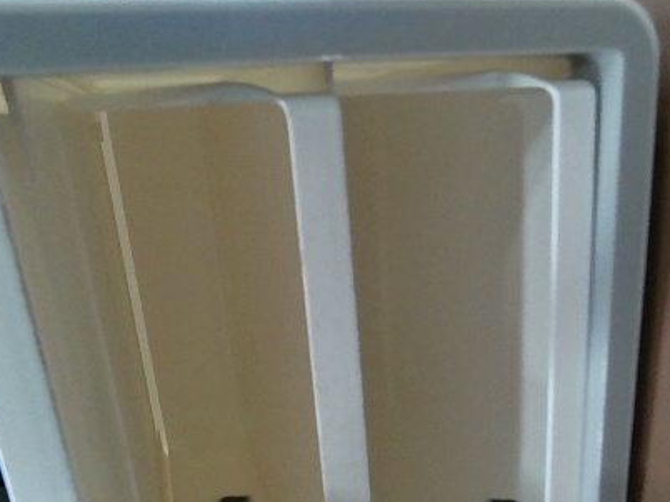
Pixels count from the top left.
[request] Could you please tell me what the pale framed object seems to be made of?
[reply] Probably plastic.
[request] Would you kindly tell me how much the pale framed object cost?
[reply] I'm afraid the photo doesn't show its price, so I can't tell.
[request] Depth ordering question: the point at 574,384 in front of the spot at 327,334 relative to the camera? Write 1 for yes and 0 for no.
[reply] 0
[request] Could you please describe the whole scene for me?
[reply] The photo is a close view of a pale, smooth object with a rounded greyish outer frame. Inside the frame are beige panels with lighter, raised edges, and a brownish surface shows along the right side. Small dark tips, probably the gripper's, are just visible at the bottom.
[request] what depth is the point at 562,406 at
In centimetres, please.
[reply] Roughly 17.5 cm from the viewpoint.
